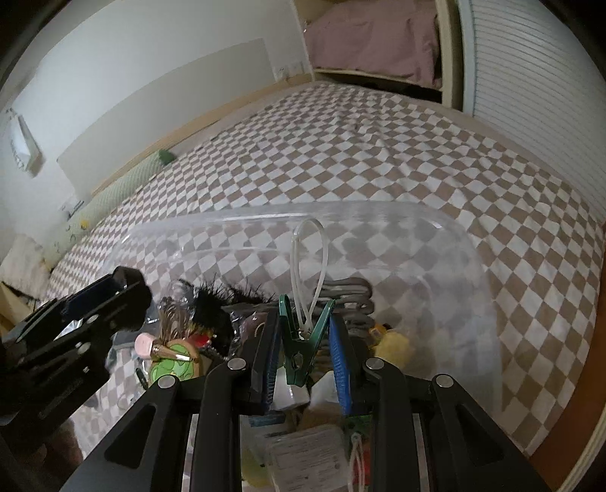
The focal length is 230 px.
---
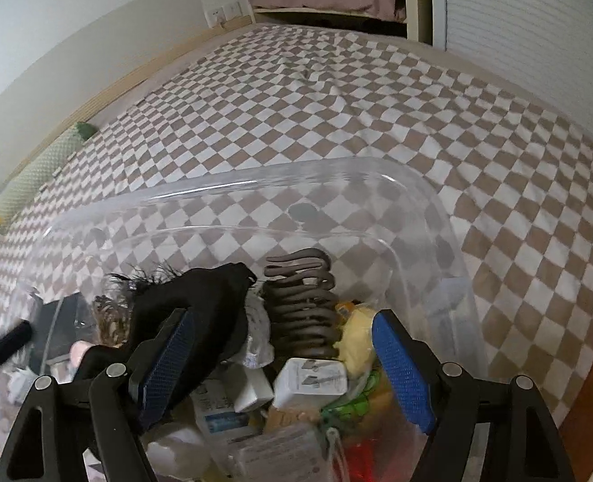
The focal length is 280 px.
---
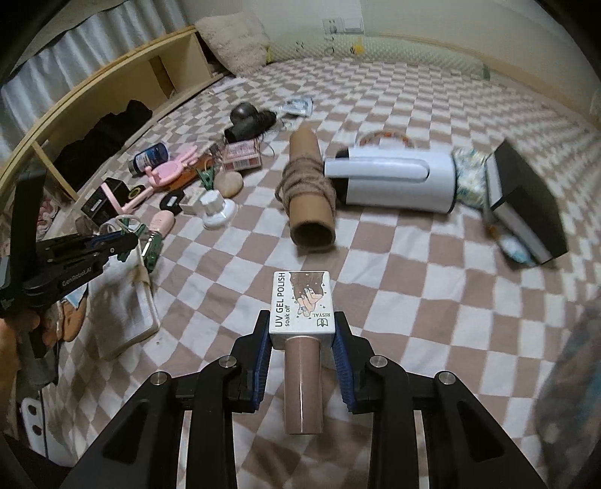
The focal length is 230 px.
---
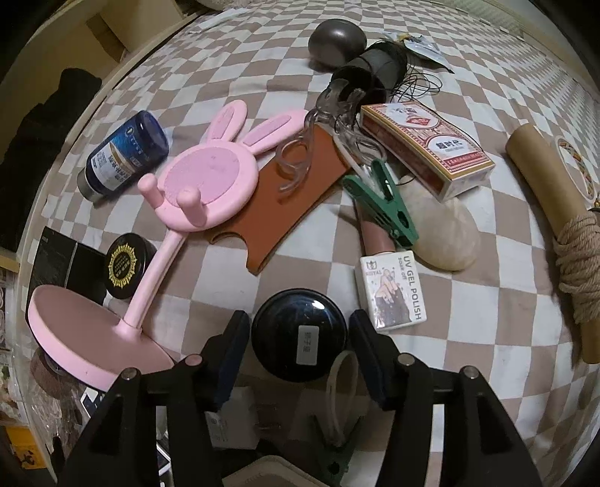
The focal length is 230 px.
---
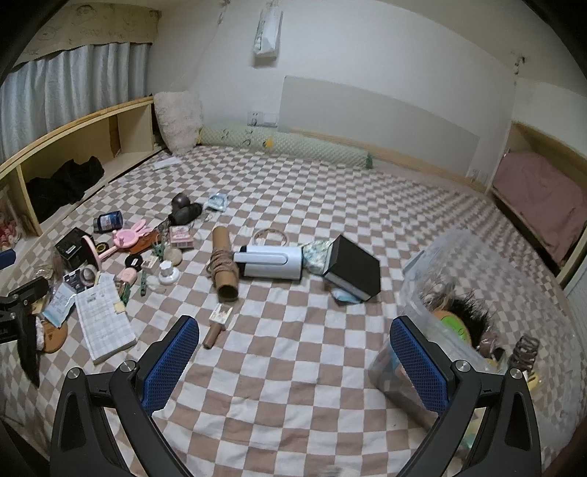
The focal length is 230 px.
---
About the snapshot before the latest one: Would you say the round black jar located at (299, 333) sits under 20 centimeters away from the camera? yes
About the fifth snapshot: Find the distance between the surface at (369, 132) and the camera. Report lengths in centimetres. 103.2 centimeters from the camera.
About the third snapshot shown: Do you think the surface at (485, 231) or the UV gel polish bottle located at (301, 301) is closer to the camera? The UV gel polish bottle located at (301, 301) is nearer the lens.
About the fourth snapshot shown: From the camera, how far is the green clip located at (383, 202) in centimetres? The depth is 11.1 centimeters.
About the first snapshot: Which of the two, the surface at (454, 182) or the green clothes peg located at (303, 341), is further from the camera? I think the surface at (454, 182).
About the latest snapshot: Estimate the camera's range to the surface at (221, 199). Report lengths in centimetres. It's roughly 64.5 centimeters from the lens.
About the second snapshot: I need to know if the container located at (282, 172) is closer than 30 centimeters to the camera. yes
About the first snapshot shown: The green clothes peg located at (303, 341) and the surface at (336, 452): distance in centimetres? Somewhere around 12.9 centimeters.
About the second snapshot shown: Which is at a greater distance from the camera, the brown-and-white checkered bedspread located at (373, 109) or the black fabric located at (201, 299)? The brown-and-white checkered bedspread, by depth.
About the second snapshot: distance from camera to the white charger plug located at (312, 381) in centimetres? About 17.6 centimeters from the camera.
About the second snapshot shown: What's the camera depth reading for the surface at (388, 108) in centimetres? About 49.6 centimeters from the camera.
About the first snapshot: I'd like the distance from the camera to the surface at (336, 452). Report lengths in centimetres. Around 14.9 centimeters.
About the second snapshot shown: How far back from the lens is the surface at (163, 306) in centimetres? Maybe 19.7 centimeters.
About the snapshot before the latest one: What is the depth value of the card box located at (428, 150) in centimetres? It's roughly 10.7 centimeters from the lens.
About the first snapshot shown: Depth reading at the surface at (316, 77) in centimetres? Its depth is about 103.0 centimeters.
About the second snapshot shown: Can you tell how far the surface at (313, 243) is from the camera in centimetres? Close to 37.1 centimeters.
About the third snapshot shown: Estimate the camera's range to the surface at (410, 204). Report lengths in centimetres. Around 21.3 centimeters.
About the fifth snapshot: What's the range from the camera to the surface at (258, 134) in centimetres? Its depth is about 101.9 centimeters.
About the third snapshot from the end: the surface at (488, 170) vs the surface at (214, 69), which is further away The surface at (214, 69) is deeper.
